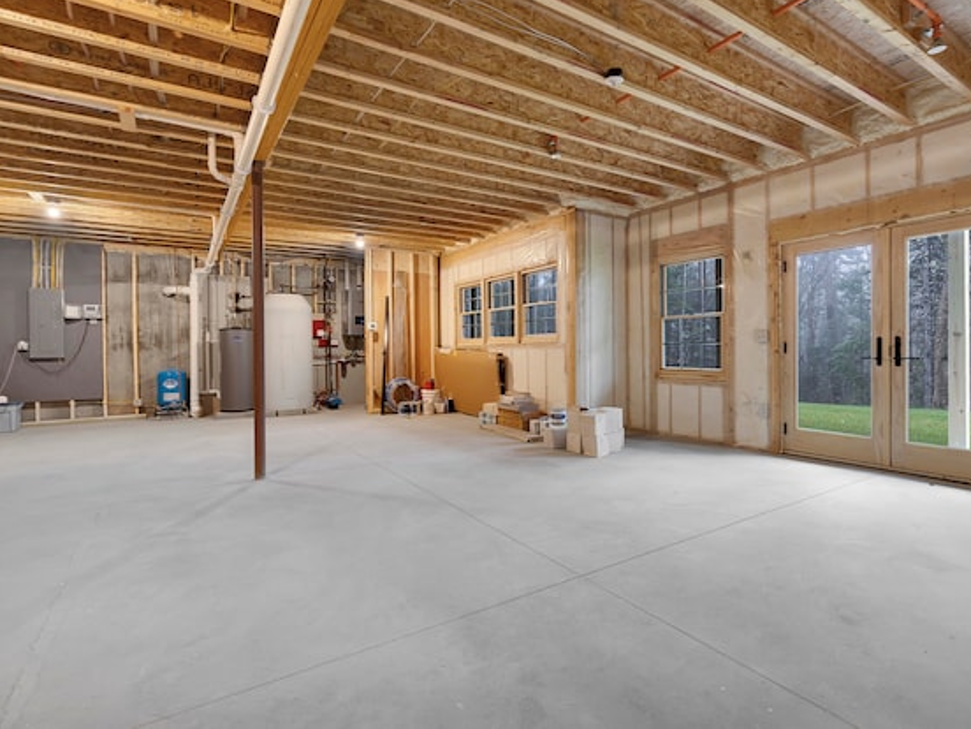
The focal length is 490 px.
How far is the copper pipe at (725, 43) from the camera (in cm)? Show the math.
Opposite edges: (708, 52), (741, 32)
Actual size ≈ 24.8 cm
Size in pixels = √((741 - 708)² + (52 - 32)²) = 39 px
Depth = focal length × actual size / size in pixels = 490 × 24.8 / 39 = 311.6 cm
